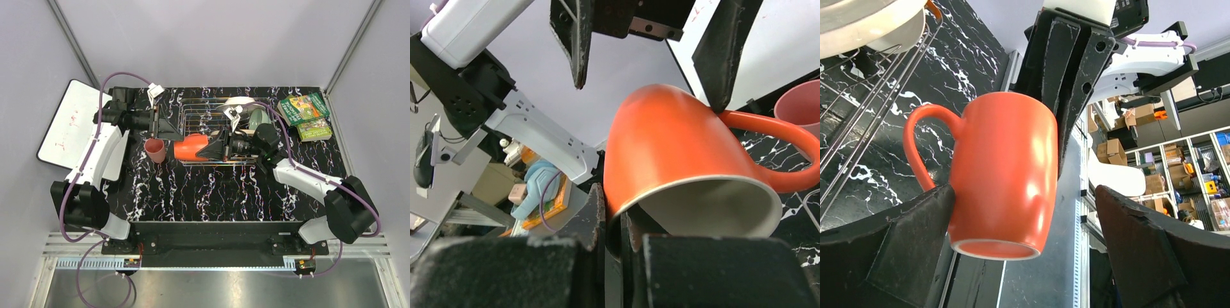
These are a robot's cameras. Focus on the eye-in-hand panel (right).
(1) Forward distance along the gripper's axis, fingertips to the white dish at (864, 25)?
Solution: Measured along the approach axis, the fingertips are short of the white dish at (864, 25) by 14.2cm.
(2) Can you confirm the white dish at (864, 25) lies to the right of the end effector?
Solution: No.
